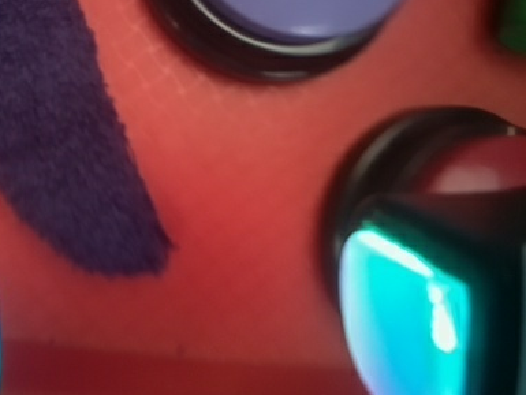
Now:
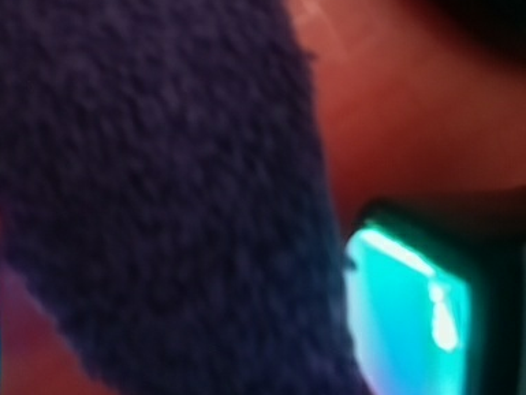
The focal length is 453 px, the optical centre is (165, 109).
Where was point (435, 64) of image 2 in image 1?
[198, 86]
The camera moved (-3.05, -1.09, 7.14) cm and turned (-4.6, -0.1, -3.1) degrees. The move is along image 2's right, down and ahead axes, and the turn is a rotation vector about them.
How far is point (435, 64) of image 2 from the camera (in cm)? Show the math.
Match in image 1: (198, 86)
Lens distortion: too large to triangulate
Estimated depth: about 6.8 cm
